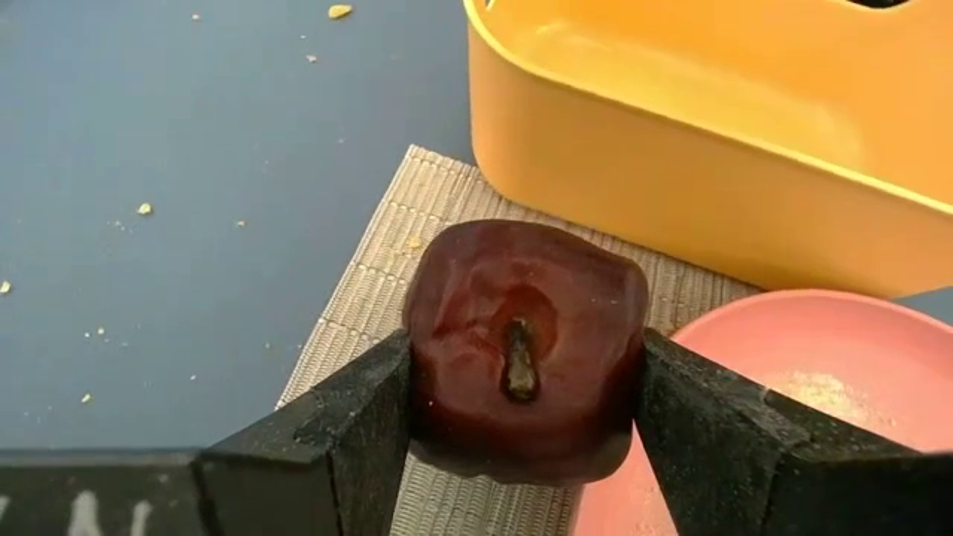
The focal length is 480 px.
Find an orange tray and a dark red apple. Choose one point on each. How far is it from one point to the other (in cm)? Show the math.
Orange tray: pixel (700, 166), depth ≈ 13.7 cm
Dark red apple: pixel (521, 365), depth ≈ 9.4 cm
Difference in the image plane ≈ 7.3 cm
Depth difference = 13.7 − 9.4 = 4.3 cm
Straight-line distance = √(difference in the image plane² + depth difference²) = √(7.3² + 4.3²) = 8.5 cm
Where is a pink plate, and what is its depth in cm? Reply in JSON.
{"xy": [812, 374], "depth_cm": 17.2}
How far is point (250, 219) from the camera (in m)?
0.18
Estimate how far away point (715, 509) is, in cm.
7.2
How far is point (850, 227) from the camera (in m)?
0.14
